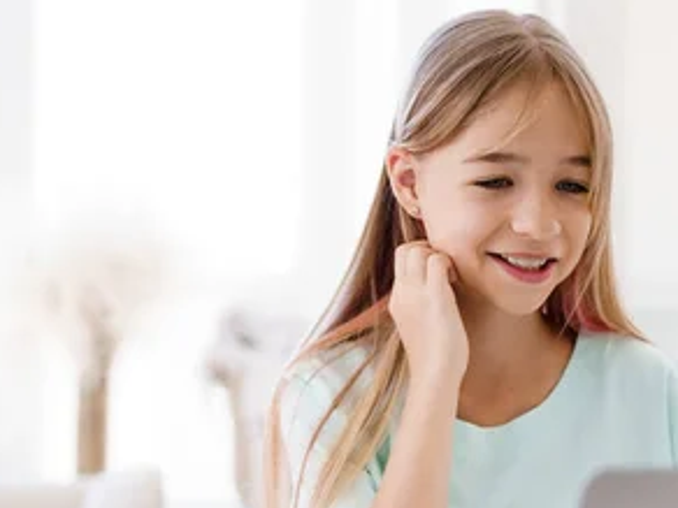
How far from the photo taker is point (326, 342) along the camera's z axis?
1.40m

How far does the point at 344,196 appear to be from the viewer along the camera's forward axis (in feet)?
11.7

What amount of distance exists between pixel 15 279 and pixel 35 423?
1.37ft

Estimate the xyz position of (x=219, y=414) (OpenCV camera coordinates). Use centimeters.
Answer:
(-26, 35, 337)

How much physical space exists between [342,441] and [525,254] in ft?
0.73

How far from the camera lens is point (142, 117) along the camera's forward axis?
137 inches

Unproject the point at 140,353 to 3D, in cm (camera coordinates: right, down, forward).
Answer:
(-42, 21, 329)

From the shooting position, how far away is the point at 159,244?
3.02 metres

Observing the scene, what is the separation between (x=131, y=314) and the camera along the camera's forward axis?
3.03 meters

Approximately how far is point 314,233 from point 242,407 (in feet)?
1.89

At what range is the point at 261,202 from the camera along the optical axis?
11.6 ft

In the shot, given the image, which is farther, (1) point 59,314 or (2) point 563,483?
(1) point 59,314

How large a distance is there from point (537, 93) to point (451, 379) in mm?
262

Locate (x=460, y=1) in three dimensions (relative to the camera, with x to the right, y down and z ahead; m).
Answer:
(0.27, -0.55, 3.42)

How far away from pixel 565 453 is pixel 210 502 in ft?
6.87

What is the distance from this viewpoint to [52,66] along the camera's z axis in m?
3.45

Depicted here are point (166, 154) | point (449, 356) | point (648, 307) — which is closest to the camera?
point (449, 356)

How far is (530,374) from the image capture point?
1.44 metres

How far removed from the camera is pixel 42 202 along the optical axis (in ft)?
11.0

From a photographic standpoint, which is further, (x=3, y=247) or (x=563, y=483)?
(x=3, y=247)

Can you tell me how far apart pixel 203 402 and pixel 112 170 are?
545mm

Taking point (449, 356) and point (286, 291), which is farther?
point (286, 291)

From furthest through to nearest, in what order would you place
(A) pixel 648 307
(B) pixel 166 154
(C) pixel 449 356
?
(B) pixel 166 154 → (A) pixel 648 307 → (C) pixel 449 356
